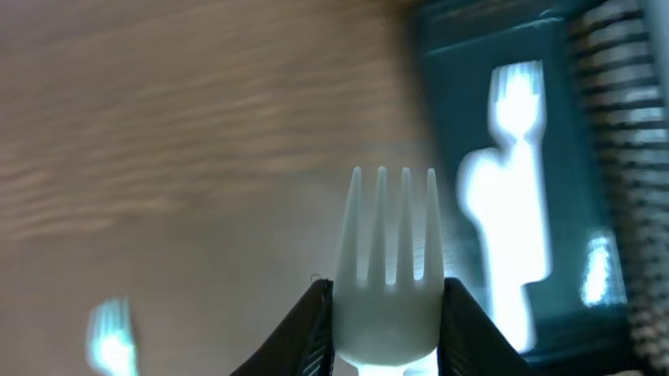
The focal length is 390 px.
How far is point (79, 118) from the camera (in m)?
0.29
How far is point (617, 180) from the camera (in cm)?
25.9
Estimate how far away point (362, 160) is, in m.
0.29
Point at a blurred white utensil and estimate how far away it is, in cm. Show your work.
Pixel: (110, 335)
Edges: (86, 336), (134, 336)
Size in the image = 134 − 86 = 48 px
True size ≈ 3.9 cm
Depth = focal length × true size / size in the image = 390 × 3.9 / 48 = 31.7 cm
